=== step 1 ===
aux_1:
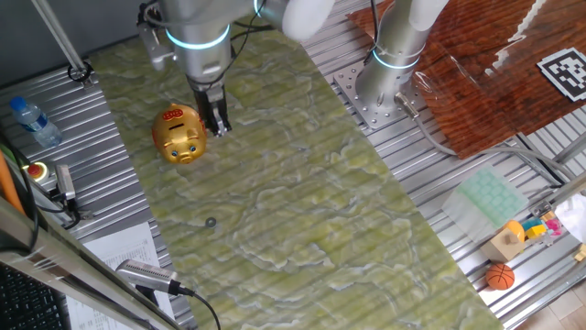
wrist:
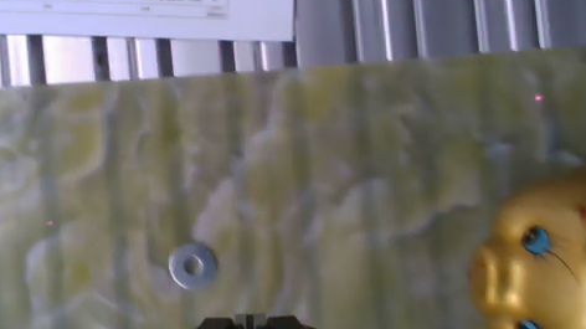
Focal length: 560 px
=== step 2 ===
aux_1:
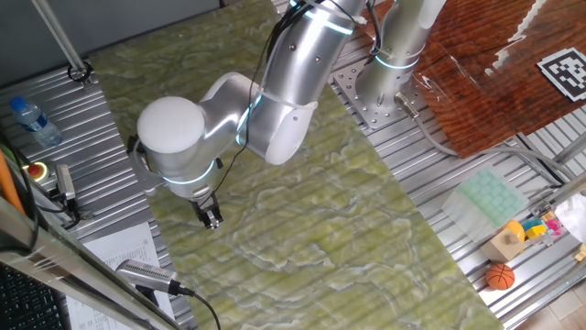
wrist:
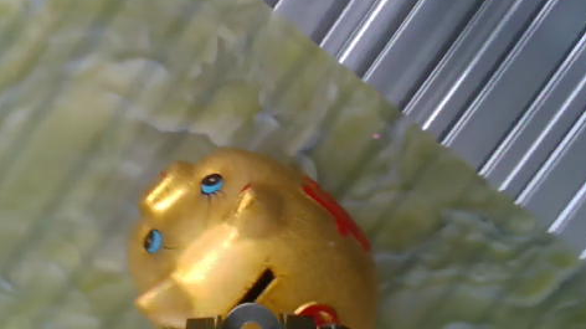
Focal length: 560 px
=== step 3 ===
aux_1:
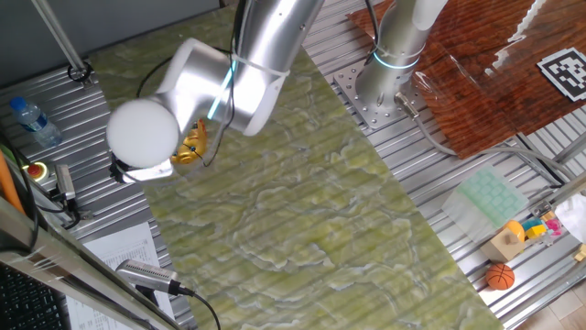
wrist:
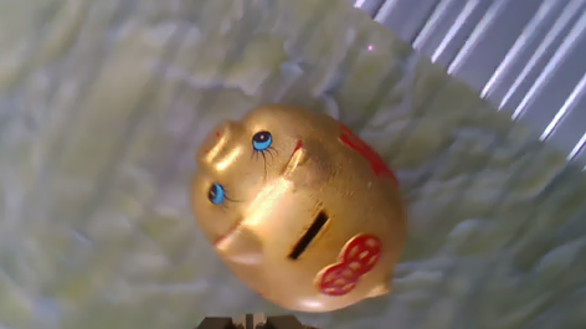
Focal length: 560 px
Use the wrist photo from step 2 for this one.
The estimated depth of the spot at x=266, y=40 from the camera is 14 inches.
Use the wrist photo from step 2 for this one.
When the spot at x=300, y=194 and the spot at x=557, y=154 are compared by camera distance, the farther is the spot at x=557, y=154.
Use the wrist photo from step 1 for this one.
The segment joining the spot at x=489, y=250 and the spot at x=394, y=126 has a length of 4 inches.
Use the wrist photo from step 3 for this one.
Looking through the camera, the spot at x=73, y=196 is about 16 inches away.
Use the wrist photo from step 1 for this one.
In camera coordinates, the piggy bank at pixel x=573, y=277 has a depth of 10 inches.
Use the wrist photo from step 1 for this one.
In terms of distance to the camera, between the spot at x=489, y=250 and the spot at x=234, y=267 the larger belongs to the spot at x=234, y=267.
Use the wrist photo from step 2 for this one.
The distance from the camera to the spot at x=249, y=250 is 10 inches.
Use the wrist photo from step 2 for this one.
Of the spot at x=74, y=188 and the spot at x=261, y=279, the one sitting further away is the spot at x=74, y=188.
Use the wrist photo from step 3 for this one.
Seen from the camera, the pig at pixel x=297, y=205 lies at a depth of 13 inches.
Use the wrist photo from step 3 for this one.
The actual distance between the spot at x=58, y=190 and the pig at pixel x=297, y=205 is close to 7 inches.
